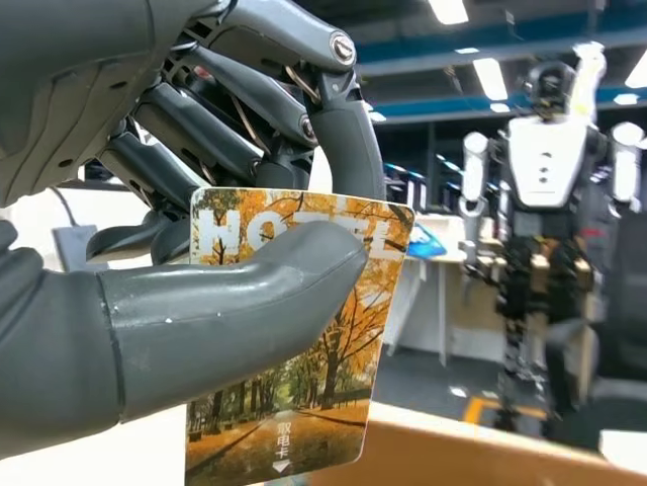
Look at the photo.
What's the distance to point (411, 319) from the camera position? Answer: Maybe 3.117 metres.
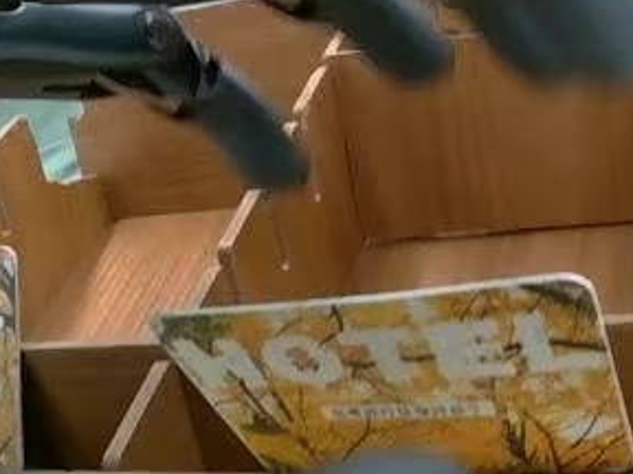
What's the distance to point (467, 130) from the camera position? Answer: Maybe 0.230 metres.
